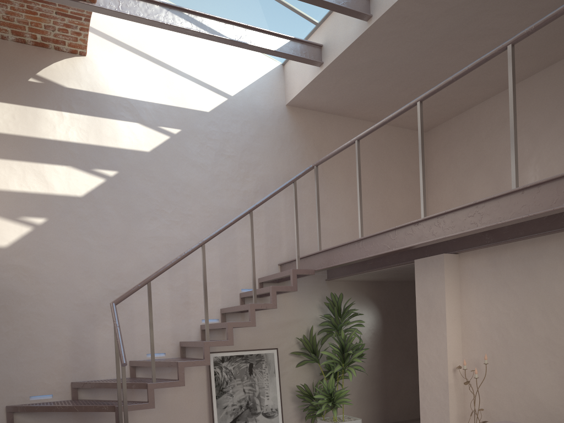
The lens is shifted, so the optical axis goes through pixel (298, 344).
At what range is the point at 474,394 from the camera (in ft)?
14.2

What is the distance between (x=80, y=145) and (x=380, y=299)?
4.18 meters

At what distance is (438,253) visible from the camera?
4.84 metres

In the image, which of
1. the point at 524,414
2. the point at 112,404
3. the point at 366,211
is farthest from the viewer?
the point at 366,211

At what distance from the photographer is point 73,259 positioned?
5.21 meters

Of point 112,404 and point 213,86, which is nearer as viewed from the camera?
point 112,404

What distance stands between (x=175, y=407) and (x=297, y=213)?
258 centimetres

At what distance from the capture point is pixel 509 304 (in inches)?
164

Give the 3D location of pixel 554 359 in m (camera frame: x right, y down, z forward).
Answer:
(1.97, 0.12, 3.84)

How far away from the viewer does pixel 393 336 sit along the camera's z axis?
720 centimetres

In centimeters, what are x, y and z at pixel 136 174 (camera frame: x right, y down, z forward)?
(-179, -188, 551)

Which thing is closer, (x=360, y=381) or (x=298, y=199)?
(x=298, y=199)

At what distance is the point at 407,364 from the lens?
7.32m

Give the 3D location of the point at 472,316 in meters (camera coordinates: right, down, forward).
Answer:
(1.58, -0.26, 4.54)

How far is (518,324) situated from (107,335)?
4.07 m

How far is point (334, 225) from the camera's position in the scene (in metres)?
6.72

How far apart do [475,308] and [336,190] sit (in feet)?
9.97

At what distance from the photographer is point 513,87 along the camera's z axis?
3233 mm

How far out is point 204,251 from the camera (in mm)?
4937

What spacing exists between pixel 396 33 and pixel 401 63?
60 cm

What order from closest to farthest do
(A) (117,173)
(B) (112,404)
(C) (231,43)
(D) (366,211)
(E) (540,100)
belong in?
(B) (112,404), (C) (231,43), (A) (117,173), (E) (540,100), (D) (366,211)

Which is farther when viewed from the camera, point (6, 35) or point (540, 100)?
point (540, 100)

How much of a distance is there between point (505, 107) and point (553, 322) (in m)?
3.73
